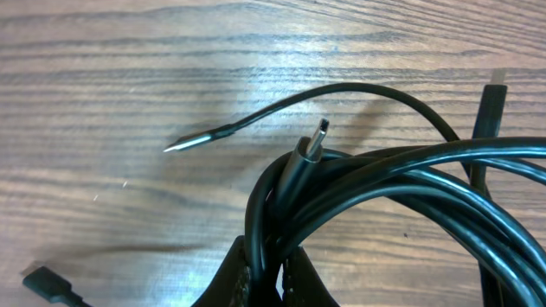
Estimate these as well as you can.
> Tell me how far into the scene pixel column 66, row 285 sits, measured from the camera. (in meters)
0.178 m
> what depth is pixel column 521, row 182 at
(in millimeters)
229 mm
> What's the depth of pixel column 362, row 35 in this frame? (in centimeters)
19.2 cm
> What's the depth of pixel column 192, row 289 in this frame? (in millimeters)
193 mm
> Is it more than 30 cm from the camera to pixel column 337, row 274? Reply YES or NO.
NO
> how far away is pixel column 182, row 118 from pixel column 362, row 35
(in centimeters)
13.4 cm
